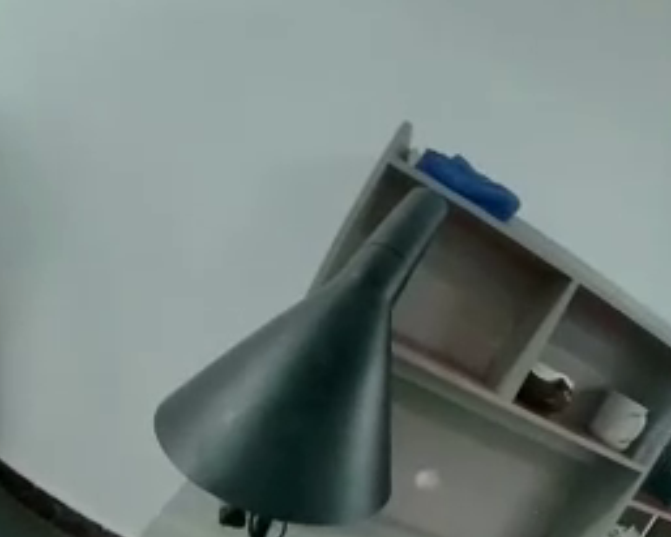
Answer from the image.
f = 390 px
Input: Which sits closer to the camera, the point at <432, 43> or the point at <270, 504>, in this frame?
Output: the point at <270, 504>
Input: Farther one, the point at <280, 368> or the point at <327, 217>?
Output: the point at <327, 217>
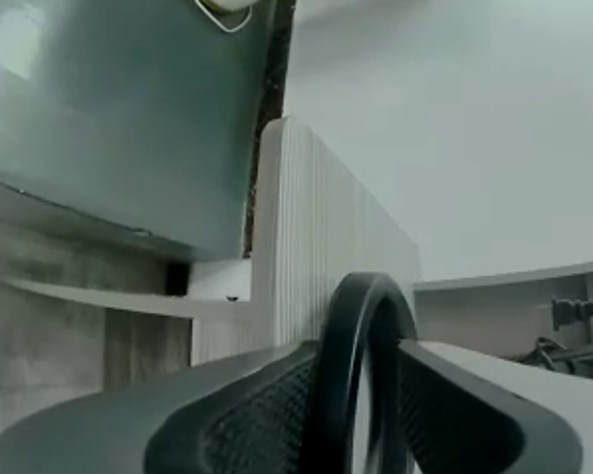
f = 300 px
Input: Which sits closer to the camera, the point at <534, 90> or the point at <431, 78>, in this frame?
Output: the point at <534, 90>
